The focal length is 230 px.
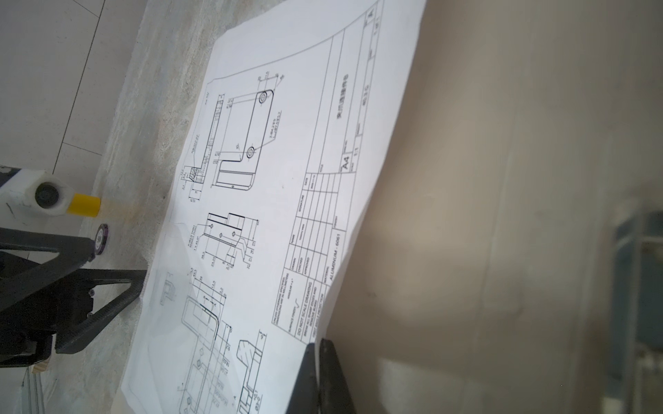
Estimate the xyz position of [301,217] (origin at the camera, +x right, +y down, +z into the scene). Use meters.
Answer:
(-0.010, 0.000, 0.119)

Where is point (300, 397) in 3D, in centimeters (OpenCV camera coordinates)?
(-0.6, 4.7, 6.5)

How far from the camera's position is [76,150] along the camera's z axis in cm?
43.6

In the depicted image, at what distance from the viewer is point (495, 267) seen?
7.1 centimetres

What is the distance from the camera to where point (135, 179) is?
11.42 inches

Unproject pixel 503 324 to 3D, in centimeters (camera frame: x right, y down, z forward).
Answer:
(5.4, 2.9, 6.8)

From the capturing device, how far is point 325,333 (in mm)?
103

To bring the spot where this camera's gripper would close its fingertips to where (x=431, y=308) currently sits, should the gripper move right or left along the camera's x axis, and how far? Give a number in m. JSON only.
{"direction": "right", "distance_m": 0.039}

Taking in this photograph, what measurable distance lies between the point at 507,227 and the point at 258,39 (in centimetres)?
19.8

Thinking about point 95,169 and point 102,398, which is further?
point 95,169

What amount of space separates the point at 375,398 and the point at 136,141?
0.390 meters

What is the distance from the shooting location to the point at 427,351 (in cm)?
7.8

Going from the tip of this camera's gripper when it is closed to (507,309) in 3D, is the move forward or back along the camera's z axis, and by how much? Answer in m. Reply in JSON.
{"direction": "back", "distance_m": 0.026}

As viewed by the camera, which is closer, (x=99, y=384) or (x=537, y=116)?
(x=537, y=116)

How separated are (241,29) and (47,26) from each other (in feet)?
1.463

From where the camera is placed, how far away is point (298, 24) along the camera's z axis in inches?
5.84

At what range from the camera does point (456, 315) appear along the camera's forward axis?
0.244 feet

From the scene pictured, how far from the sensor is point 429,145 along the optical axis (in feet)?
0.278

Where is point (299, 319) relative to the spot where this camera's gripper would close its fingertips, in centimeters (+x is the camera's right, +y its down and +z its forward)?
(-0.9, -0.6, 1.6)

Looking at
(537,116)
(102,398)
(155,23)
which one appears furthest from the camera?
(155,23)

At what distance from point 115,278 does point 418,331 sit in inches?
10.43

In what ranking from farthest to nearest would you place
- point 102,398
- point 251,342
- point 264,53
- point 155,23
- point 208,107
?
point 155,23 → point 102,398 → point 208,107 → point 264,53 → point 251,342

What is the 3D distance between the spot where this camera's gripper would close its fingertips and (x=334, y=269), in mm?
31

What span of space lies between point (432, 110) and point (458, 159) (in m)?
0.020

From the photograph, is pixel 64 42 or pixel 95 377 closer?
pixel 95 377

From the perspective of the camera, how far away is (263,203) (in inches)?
5.49

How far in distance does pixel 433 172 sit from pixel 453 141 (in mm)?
12
